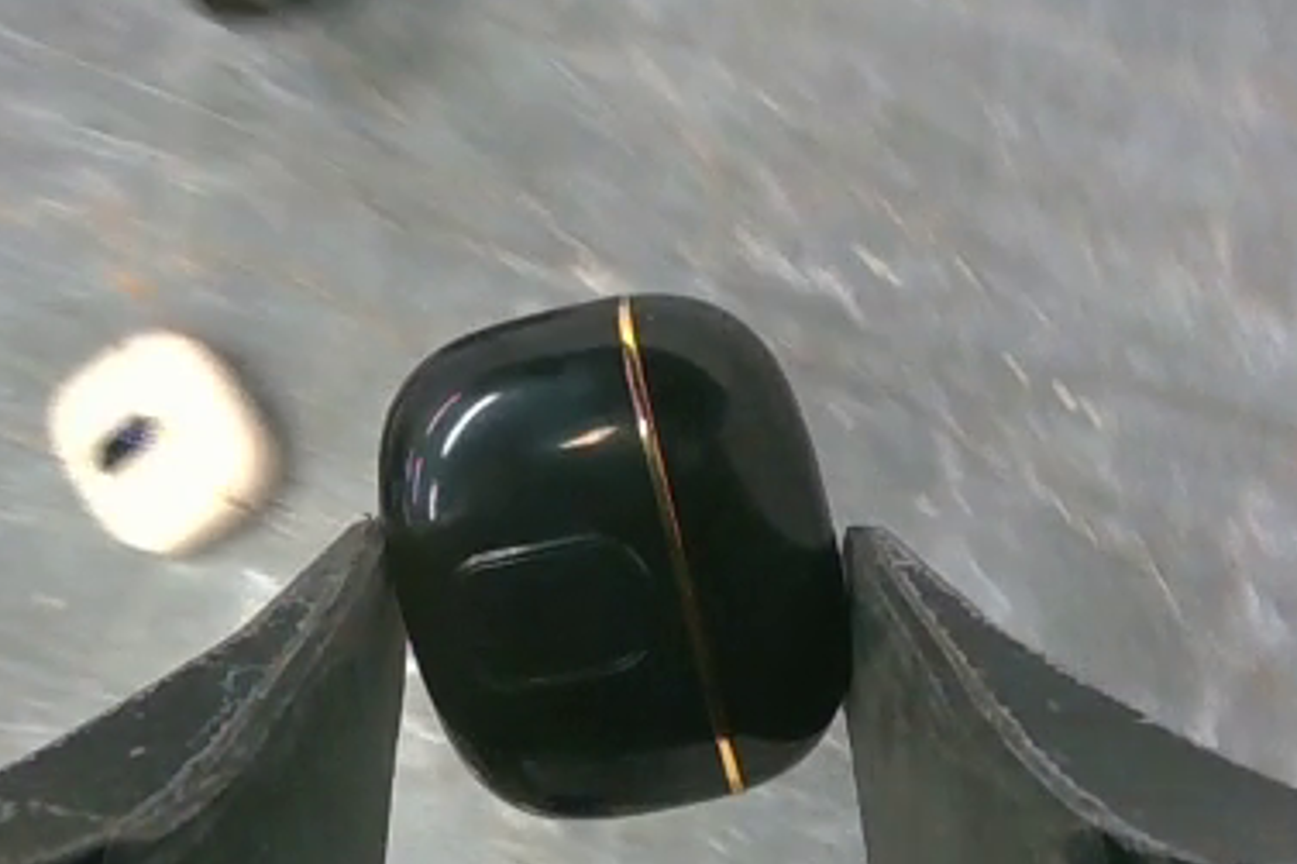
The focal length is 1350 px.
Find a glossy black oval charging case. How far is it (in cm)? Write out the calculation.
Position in the image: (610, 538)
Opposite edges: (553, 315), (675, 803)
Span in the image = √((675 − 553)² + (803 − 315)²) = 503 px
Physical span ≈ 5.0 cm
Distance from the camera = focal length × physical span / span in the image = 1350 × 5.0 / 503 = 13.4 cm
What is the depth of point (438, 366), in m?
0.135
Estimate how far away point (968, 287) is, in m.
0.346
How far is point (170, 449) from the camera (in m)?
0.332
